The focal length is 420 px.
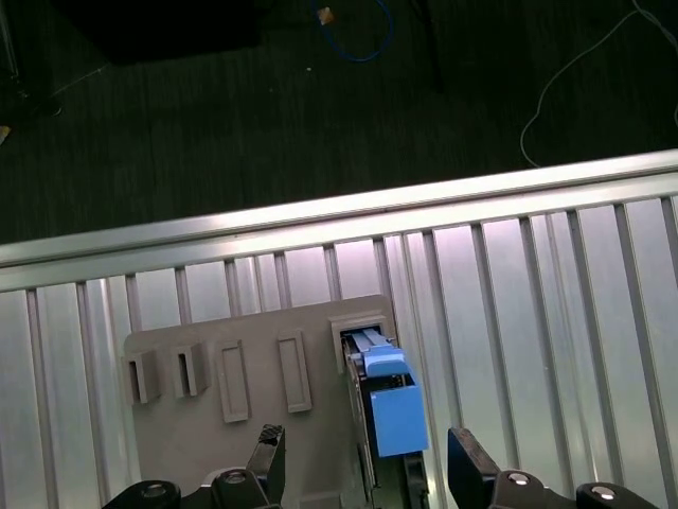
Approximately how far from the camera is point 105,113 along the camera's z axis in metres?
1.139

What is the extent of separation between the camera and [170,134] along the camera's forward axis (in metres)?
1.139

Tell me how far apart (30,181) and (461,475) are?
1.375 metres

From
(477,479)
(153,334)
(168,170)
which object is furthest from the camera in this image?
(168,170)

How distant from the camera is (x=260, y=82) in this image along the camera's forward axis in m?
1.153

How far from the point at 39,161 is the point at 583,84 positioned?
1.544 meters

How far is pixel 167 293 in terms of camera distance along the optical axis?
1.070 ft

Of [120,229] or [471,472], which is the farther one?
[120,229]

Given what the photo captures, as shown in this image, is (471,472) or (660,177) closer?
(471,472)

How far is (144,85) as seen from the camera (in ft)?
3.748

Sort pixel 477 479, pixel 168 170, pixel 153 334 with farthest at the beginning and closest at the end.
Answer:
pixel 168 170 → pixel 153 334 → pixel 477 479

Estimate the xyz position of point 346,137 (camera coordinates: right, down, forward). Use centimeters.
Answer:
(2.0, -33.7, 115.3)

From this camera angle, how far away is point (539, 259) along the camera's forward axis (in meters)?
0.333

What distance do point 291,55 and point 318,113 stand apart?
18.2 centimetres

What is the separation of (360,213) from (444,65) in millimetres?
1029

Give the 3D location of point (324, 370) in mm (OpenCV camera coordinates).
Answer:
(-11, 84, 316)

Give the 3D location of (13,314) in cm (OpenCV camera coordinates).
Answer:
(-25.5, 4.3, 32.3)

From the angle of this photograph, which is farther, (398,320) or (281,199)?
(281,199)

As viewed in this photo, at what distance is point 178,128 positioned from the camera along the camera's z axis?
1140 mm

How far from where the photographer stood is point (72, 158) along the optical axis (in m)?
1.136

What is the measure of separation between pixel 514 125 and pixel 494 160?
4.71 inches

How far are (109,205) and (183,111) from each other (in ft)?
1.064

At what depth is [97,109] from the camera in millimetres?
1140
